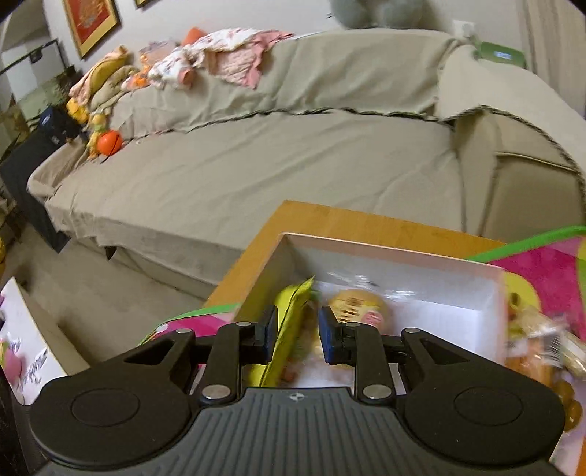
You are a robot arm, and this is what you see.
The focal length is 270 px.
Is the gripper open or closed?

It is open.

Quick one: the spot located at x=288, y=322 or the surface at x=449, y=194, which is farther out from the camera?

surface at x=449, y=194

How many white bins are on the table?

There is one white bin.

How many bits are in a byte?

Eight bits

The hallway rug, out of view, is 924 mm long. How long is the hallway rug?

924 mm

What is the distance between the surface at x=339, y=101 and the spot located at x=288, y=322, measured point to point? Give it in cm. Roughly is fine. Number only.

78

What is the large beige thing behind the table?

It is a sofa with a beige cover.

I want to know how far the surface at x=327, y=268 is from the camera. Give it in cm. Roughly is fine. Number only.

25

